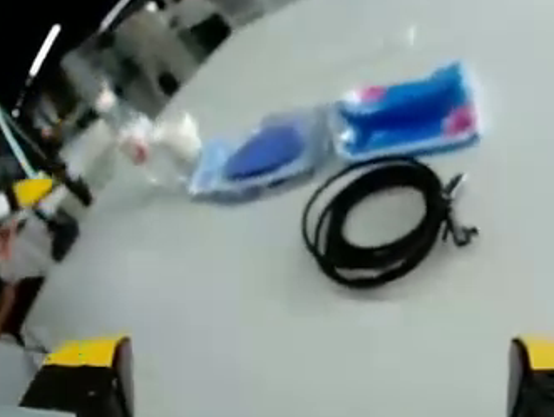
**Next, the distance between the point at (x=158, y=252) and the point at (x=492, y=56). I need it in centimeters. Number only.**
45.3

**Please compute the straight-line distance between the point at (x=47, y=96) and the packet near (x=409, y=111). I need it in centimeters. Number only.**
509.7

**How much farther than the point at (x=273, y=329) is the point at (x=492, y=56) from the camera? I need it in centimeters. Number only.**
4.1

